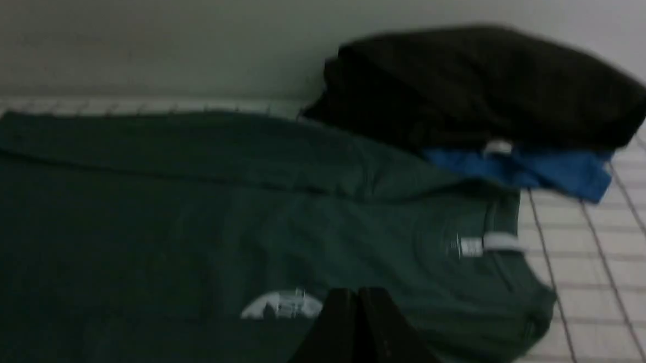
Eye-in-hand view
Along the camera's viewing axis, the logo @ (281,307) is 18.9 inches out.
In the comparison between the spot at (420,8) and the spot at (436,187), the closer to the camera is the spot at (436,187).
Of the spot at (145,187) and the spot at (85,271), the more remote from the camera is the spot at (145,187).
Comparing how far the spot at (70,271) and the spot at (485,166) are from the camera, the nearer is the spot at (70,271).
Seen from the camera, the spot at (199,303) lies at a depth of 19.4 inches.
